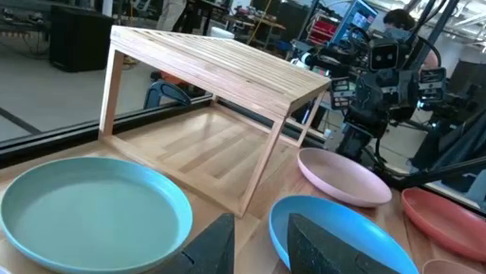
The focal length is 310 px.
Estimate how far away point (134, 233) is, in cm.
32.8
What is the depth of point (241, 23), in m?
4.60
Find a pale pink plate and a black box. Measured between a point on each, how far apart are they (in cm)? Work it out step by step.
Pale pink plate: pixel (336, 175), depth ≈ 65.5 cm
Black box: pixel (79, 46), depth ≈ 304.2 cm
Offset across the image ≈ 219.2 cm
Depth offset = 304.2 − 65.5 = 238.7 cm
Straight-line distance = √(offset across the image² + depth offset²) = √(219.2² + 238.7²) = 324.1 cm
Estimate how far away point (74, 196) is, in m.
0.35
